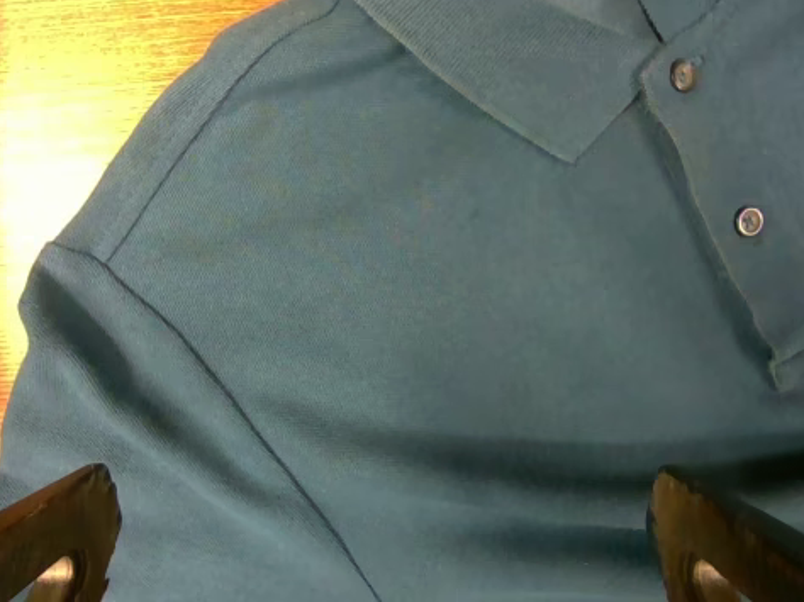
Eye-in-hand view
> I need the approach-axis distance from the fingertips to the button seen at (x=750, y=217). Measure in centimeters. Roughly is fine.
11 cm
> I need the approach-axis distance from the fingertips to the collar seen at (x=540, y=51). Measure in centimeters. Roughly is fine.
14 cm
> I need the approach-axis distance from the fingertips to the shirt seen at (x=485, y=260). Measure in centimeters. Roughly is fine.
12 cm
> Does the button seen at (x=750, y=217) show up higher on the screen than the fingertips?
yes
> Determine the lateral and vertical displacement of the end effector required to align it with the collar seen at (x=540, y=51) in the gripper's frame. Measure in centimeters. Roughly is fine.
right: 5 cm; up: 7 cm
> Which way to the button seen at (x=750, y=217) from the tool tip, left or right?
right
